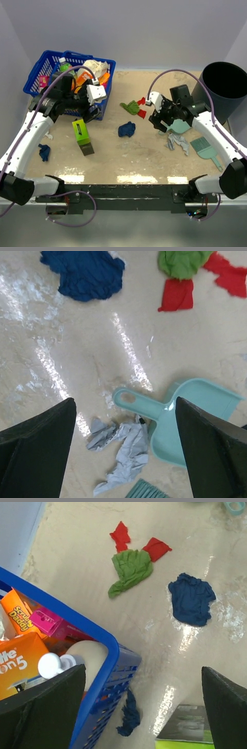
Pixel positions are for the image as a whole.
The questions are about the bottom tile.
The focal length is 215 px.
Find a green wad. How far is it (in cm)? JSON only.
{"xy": [131, 568], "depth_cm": 43.7}
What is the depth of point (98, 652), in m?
0.315
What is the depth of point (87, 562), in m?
0.479
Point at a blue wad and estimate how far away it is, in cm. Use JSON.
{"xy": [192, 599], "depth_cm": 39.7}
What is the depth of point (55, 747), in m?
0.104
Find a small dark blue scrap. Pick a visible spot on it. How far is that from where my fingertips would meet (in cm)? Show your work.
Where the fingertips would meet: at (142, 671), depth ≈ 14.8 cm
Small dark blue scrap: at (130, 714), depth ≈ 39.7 cm
Forward = object depth - fingertip depth = 39.7 - 14.8 = 24.9 cm
Right of the fingertips ≈ -3.7 cm
Down from the fingertips ≈ 12.1 cm
Distance = √(forward² + right² + down²) = √(24.9² + (-3.7)² + 12.1²) = 27.9 cm
